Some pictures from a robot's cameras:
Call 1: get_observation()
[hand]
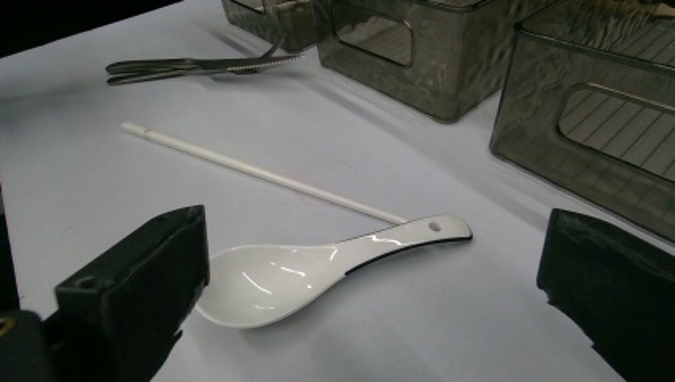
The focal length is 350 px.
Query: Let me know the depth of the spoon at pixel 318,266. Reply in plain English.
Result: The depth is 16.3cm.
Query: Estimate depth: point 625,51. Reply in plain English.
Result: It's 27.4cm away.
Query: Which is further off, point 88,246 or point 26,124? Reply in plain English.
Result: It would be point 26,124.
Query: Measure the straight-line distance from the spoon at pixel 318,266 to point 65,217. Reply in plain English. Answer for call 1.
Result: Approximately 18.0cm.
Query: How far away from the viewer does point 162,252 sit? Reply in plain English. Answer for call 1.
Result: Its depth is about 6.9cm.
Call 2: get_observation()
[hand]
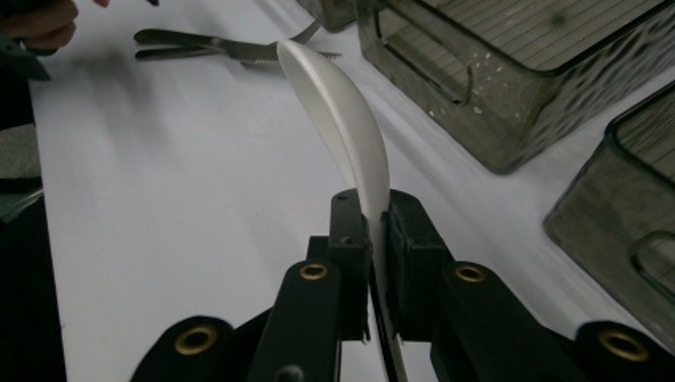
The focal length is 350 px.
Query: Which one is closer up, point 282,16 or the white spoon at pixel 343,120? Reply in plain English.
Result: The white spoon at pixel 343,120 is closest.
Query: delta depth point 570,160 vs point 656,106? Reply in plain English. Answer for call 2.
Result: Roughly 7.0cm.
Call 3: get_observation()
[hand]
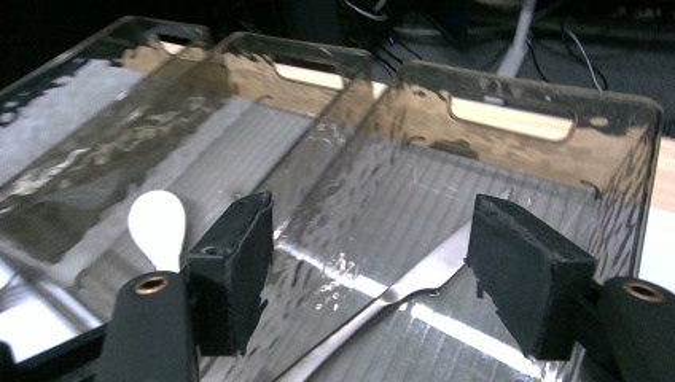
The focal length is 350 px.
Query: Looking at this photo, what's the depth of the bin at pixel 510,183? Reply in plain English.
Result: Somewhere near 26.7cm.
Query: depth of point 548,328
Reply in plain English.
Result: Roughly 7.0cm from the viewpoint.
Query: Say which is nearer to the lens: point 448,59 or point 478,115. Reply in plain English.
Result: Going with point 478,115.
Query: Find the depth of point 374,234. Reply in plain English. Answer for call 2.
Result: Point 374,234 sits about 9.0cm away.
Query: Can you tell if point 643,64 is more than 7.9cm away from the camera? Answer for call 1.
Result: yes
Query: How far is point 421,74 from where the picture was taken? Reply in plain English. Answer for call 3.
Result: Close to 25.8cm.
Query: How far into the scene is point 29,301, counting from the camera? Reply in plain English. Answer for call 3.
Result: Depth: 27.6cm.
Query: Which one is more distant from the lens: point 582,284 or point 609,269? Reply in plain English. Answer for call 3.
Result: The more distant is point 609,269.
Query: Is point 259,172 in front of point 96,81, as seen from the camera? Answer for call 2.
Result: yes
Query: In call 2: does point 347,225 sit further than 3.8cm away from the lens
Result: yes
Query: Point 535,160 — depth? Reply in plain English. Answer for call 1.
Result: Its depth is about 19.1cm.
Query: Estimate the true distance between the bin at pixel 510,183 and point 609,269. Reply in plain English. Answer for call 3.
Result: About 10.7cm, straight-line.
